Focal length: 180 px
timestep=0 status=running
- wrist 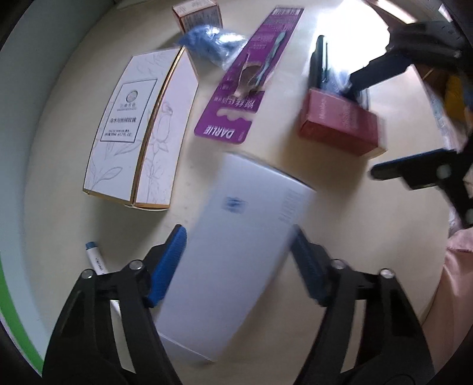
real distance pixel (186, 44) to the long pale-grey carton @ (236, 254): 17.7 cm.
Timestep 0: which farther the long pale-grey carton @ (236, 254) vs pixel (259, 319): Pixel (259, 319).
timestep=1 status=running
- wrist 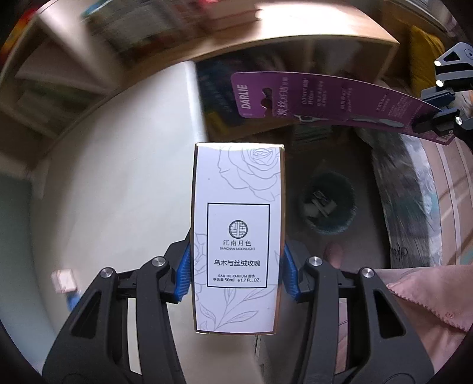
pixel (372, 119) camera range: 10.3 cm.
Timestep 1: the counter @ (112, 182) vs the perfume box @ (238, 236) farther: The counter.
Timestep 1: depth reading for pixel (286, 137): 80.0 cm.
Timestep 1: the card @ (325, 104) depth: 9.9 cm.
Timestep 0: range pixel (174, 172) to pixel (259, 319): 12.6 cm.
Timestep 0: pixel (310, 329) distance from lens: 10.4 cm.
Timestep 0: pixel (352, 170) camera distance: 12.1 cm.
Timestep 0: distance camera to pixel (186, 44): 12.9 cm.
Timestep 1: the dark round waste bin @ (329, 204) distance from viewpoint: 76.5 cm.
